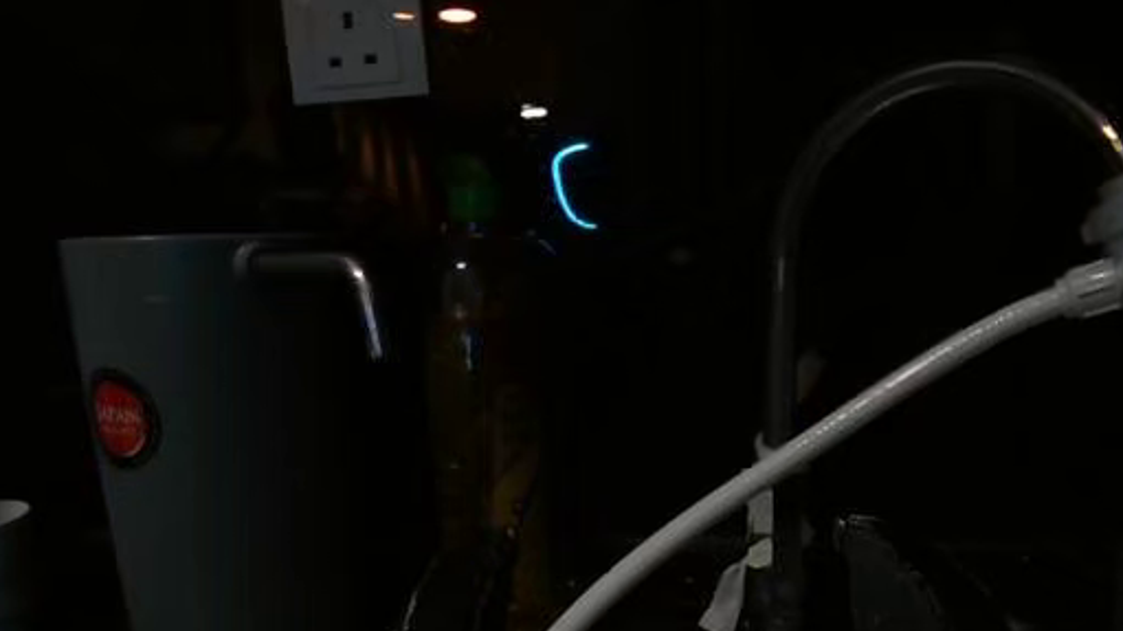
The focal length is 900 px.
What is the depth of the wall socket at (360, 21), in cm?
52.6
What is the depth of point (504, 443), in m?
0.463
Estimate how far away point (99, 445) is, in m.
0.419
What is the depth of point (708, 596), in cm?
53.7
